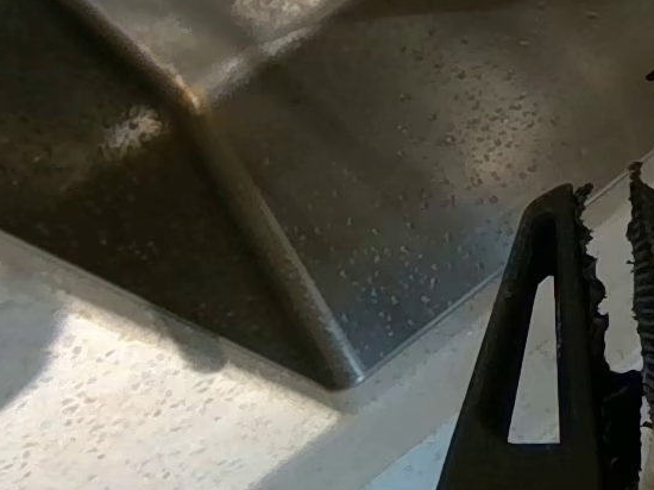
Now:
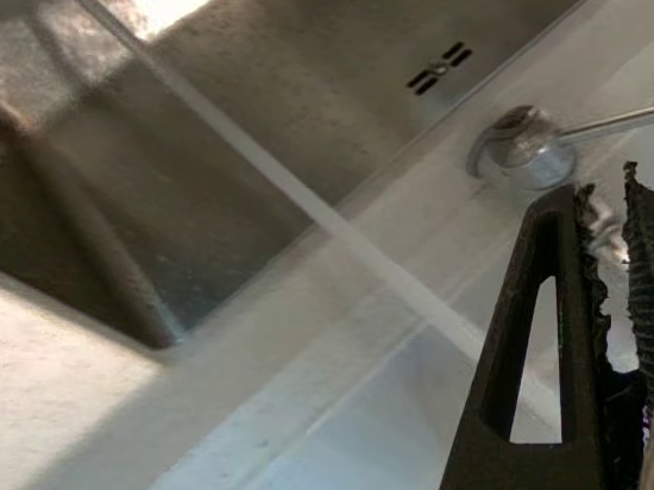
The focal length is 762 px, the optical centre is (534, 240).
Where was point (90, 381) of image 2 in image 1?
[264, 438]
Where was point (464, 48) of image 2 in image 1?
out of view
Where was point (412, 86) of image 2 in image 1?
[652, 79]
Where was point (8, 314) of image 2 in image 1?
[186, 372]
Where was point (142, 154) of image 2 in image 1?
[324, 144]
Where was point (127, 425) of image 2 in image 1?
[296, 476]
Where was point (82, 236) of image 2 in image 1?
[254, 241]
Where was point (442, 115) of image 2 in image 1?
out of view
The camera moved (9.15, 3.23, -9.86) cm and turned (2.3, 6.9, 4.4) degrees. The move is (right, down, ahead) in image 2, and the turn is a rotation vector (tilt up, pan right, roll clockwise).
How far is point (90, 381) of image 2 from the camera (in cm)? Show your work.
Match in image 1: (264, 438)
Lens distortion: small
Without the rotation = (264, 438) rotated by (-2.3, -6.9, -4.4) degrees = (170, 507)
Shift in y = 507 - 381 = 126 px
Pixels from centre = 507 - 240 = 267 px
Depth = (focal length × move down - pixels from centre × move ahead) / shift = (762 × 3.23 - 267 × (-9.86)) / 126 = (2461.26 - (-2632.62)) / 126 = 5093.88 / 126 = 40.4 cm
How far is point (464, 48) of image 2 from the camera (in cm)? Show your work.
Match in image 1: out of view, so can't triangulate
Depth by eye ≈ 53.7 cm
